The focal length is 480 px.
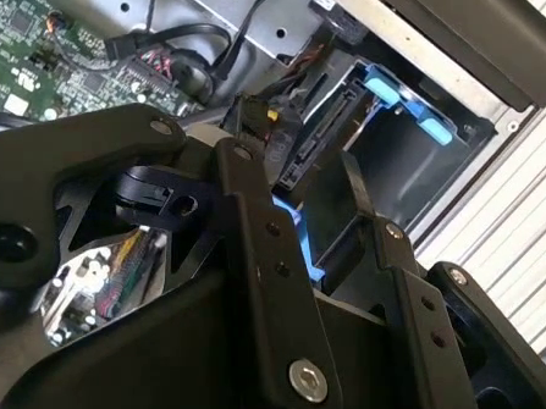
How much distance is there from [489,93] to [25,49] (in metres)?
0.29

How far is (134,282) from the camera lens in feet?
1.12

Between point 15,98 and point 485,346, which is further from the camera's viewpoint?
point 15,98

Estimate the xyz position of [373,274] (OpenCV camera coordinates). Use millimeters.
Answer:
(23, 16, 112)

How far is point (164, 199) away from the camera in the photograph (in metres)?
0.10

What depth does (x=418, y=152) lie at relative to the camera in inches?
10.51

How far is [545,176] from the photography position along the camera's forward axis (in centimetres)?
40.0

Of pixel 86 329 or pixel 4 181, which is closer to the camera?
pixel 4 181

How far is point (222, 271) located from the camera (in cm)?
8.7

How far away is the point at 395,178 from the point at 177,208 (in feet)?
0.62

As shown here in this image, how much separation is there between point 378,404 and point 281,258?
0.090 feet

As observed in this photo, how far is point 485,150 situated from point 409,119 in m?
0.09

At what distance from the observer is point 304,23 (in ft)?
0.81

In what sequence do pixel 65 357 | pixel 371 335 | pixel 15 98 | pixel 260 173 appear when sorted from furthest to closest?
pixel 15 98, pixel 260 173, pixel 371 335, pixel 65 357

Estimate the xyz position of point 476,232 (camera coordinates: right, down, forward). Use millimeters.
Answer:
(176, 24, 418)

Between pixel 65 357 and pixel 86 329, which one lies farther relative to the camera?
pixel 86 329

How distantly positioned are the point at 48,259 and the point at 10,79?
312mm

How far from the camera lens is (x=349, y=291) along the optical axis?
0.12 metres

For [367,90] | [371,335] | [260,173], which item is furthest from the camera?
[367,90]

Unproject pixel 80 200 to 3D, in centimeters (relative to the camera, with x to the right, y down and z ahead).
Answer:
(-3.6, -0.1, 9.1)

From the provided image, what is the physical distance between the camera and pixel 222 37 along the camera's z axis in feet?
1.07

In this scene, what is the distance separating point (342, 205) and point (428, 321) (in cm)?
5.1

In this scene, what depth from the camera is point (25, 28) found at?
312 mm
